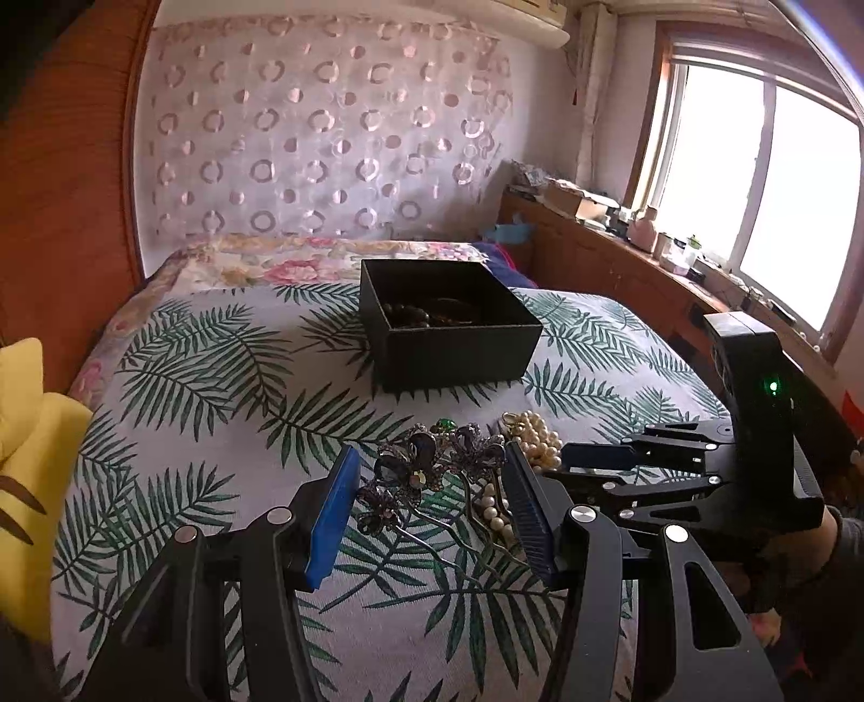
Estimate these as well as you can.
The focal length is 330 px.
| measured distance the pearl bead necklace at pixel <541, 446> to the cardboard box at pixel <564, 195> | 186.2 centimetres |
